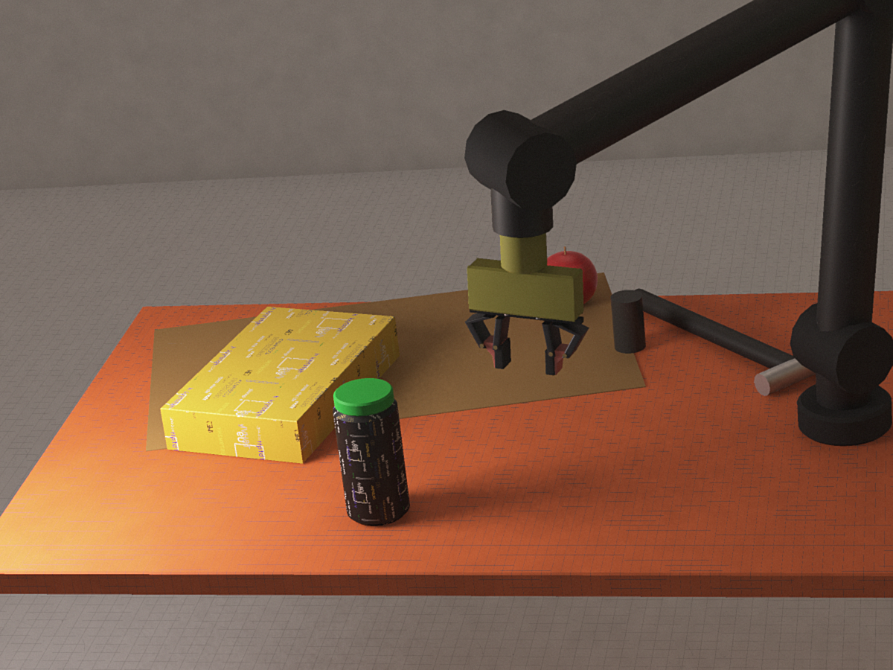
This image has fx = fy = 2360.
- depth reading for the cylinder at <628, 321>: 284 cm
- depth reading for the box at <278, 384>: 275 cm
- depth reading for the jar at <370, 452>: 250 cm
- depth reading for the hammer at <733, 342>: 282 cm
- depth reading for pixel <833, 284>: 254 cm
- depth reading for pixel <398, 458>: 252 cm
